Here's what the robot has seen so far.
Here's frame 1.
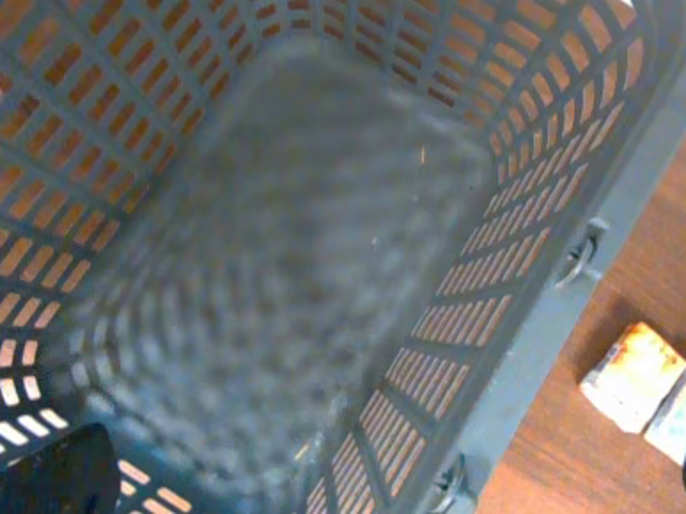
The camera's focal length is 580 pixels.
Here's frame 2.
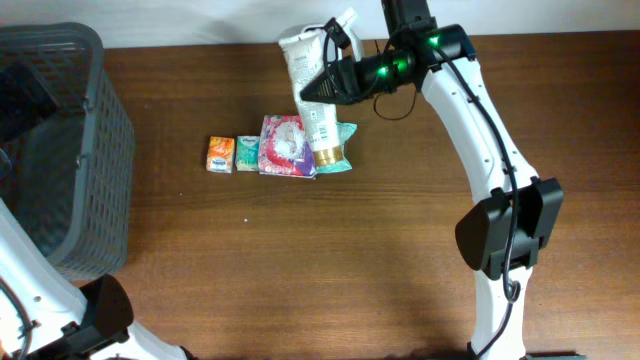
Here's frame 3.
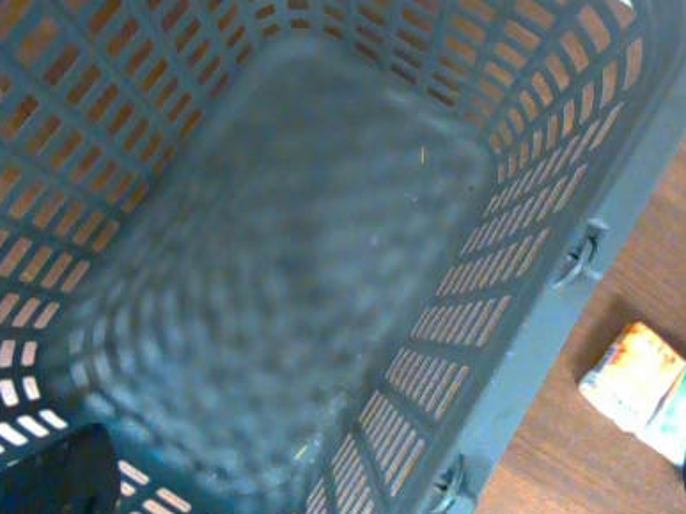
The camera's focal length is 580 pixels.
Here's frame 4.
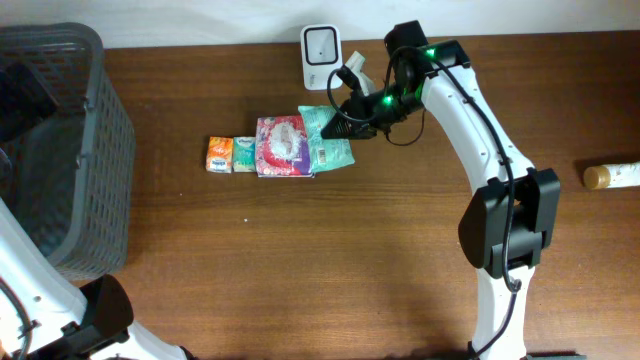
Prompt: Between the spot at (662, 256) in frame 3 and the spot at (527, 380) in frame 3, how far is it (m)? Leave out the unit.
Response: 0.361

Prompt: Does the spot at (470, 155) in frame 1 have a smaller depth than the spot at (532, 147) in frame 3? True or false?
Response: false

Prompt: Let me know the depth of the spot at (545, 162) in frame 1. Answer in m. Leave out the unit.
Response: 0.338

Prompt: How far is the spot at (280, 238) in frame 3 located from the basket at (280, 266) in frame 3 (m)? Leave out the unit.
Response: 0.023

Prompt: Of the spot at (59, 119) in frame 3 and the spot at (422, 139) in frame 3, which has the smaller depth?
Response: spot at (59, 119) in frame 3

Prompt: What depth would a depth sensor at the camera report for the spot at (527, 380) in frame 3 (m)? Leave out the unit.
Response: 0.205

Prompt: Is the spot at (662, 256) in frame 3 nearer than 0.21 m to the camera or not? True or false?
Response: false

